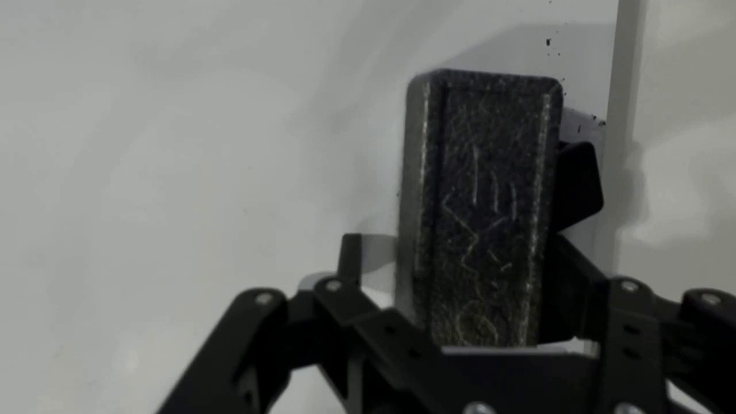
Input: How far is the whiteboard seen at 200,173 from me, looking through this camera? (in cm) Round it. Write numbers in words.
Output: fifteen centimetres
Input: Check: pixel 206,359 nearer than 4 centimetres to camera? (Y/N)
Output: N
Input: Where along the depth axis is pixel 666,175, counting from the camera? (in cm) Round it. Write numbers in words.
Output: twenty-four centimetres
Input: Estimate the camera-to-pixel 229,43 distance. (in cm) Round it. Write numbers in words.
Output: fifteen centimetres
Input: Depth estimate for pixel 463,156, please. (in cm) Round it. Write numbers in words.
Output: fifteen centimetres
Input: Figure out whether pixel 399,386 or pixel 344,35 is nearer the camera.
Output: pixel 399,386
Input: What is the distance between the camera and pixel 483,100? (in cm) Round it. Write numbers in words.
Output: fifteen centimetres
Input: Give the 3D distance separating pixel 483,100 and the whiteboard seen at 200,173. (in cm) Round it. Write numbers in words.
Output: ten centimetres
